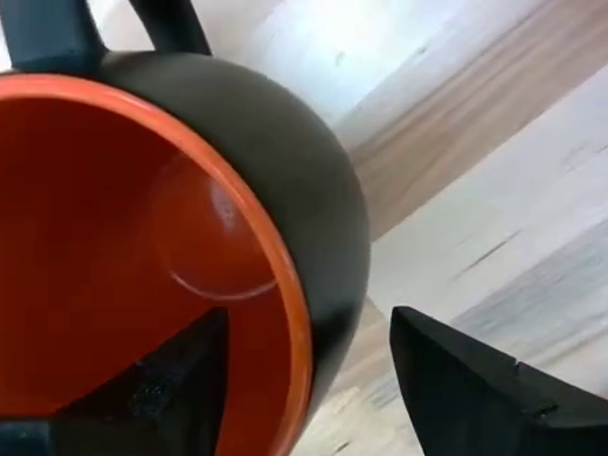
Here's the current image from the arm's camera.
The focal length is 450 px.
Input: How far is the handle seen at (x=49, y=28) displaced sideways from the gripper fingers, in millimetres? Answer in a sentence.
Output: Measured sideways from the fingers, the position of the handle seen at (x=49, y=28) is 53 millimetres left.
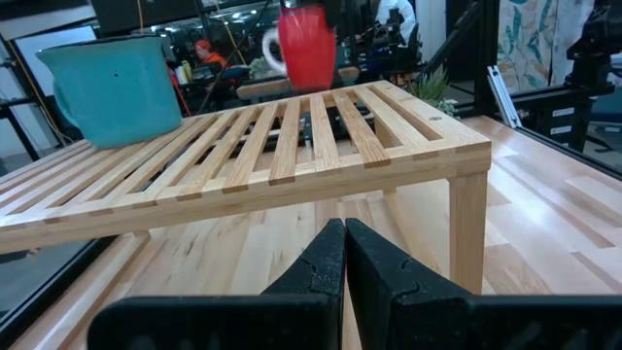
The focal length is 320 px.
Input: How far is the red mug displaced sideways from the gripper fingers, in millimetres? Answer in a sentence.
Output: Measured sideways from the fingers, the position of the red mug is 26 millimetres left.
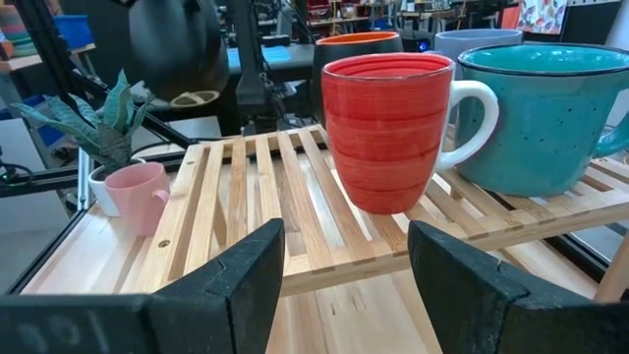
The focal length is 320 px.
Input: How far is the teal mug seen at (x=555, y=83) displaced sideways from the gripper fingers, in millimetres? Answer in a sentence.
Output: Measured sideways from the fingers, the position of the teal mug seen at (x=555, y=83) is 139 millimetres right.
